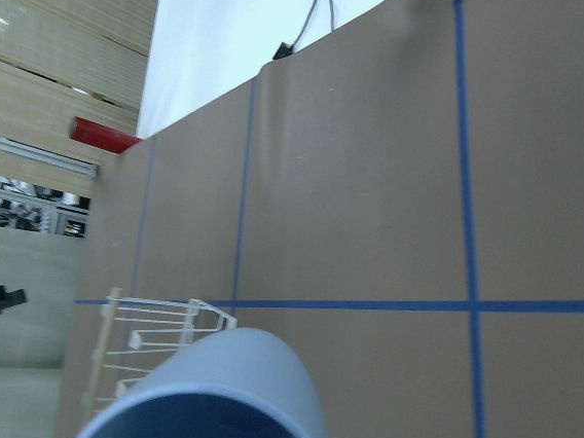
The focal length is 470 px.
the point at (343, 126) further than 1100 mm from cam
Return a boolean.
False
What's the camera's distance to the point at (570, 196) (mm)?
406
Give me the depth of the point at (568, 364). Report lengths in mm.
381
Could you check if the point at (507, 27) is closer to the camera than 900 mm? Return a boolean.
True
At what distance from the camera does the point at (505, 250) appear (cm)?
43.9
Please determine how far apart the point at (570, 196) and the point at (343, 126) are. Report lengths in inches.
12.0
